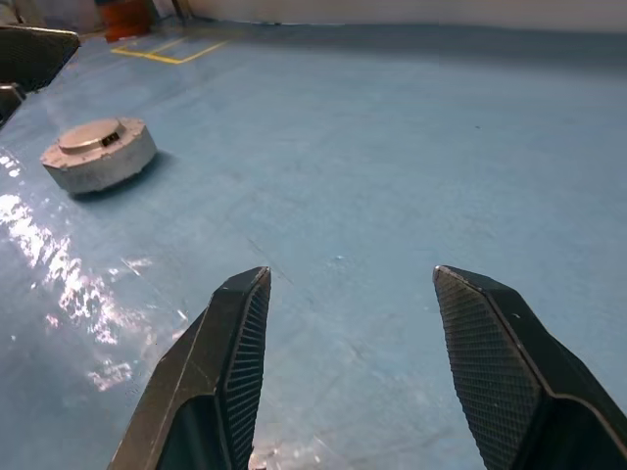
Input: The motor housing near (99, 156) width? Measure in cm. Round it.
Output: approximately 10 centimeters
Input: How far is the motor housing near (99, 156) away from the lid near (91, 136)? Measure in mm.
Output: approximately 31 millimeters
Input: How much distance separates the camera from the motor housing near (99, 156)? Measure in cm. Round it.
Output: approximately 35 centimeters
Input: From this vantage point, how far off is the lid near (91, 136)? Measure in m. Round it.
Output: approximately 0.37 meters
